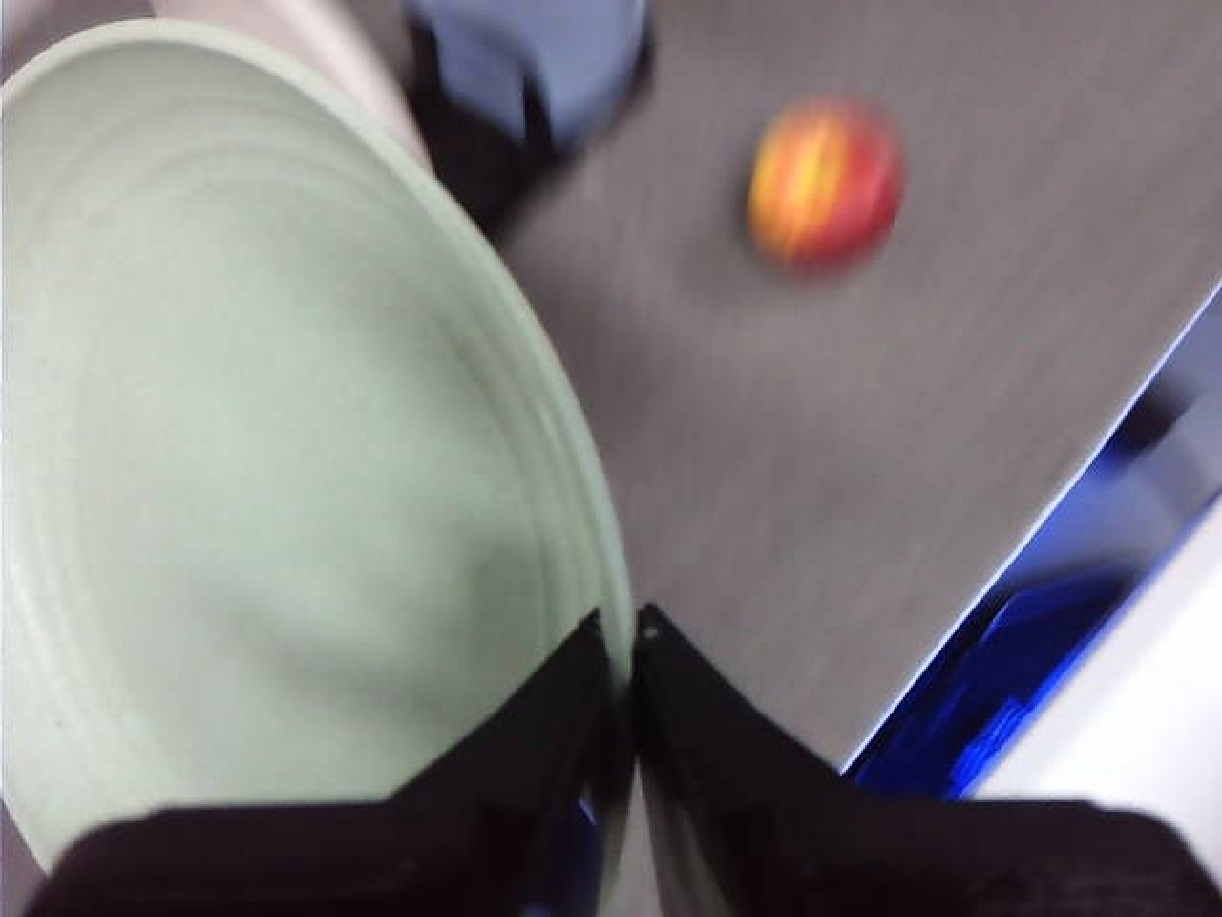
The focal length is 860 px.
Could you figure out which of the counter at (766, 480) and the green plate is farther away?
Answer: the counter
Please compute the straight-line distance between the green plate at (268, 480) and the blurred apple at (823, 186).
Answer: roughly 341 millimeters
will need to grip the blurred apple, how wide is it
Answer: roughly 75 millimeters
What depth would a depth sensor at the camera report for the blurred apple?
Answer: roughly 436 millimeters
